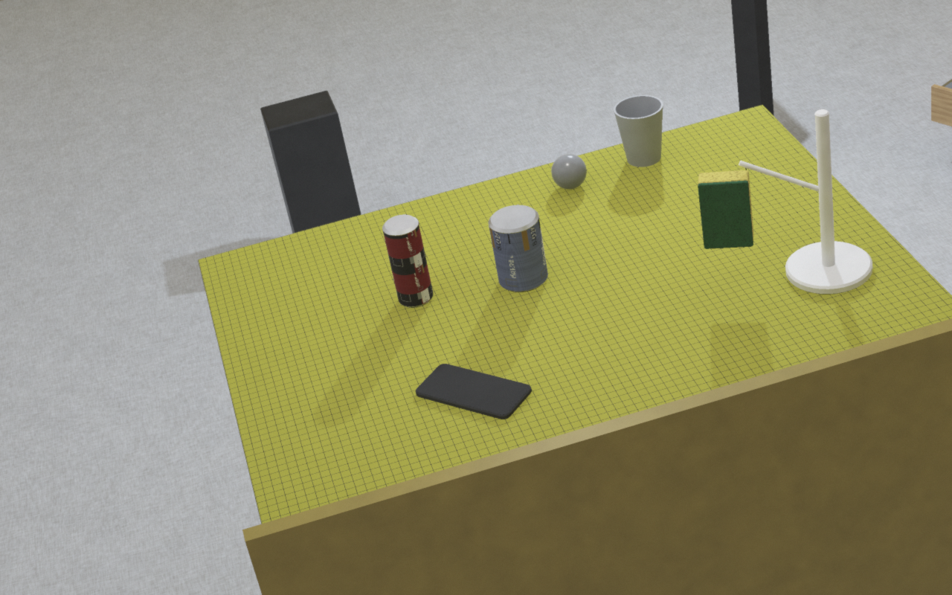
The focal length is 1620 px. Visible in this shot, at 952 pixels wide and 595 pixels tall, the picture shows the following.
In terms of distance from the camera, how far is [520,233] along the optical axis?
7.637ft

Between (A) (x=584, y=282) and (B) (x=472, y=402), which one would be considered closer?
(B) (x=472, y=402)

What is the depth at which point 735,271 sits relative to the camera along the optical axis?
2.346 meters

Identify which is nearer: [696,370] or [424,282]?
[696,370]

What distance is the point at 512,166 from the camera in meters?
4.255

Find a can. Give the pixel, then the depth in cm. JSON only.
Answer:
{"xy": [518, 248], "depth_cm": 234.1}

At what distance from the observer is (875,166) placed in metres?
3.969

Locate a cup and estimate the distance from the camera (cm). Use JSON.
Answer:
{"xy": [640, 129], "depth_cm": 258.6}

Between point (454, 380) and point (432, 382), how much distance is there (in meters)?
0.031

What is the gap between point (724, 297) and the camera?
7.531ft

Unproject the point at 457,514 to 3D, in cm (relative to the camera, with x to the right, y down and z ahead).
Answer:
(-2.0, 23.3, 174.8)

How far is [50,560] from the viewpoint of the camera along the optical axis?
10.592 feet

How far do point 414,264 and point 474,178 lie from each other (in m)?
1.896

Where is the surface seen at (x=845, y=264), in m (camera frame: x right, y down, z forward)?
(0.521, -0.047, 2.292)

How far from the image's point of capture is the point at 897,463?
6.174 feet

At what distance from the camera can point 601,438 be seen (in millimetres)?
1747

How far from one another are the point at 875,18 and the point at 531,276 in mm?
2608

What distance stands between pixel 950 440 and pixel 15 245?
303.0cm

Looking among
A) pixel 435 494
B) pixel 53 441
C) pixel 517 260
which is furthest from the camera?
pixel 53 441
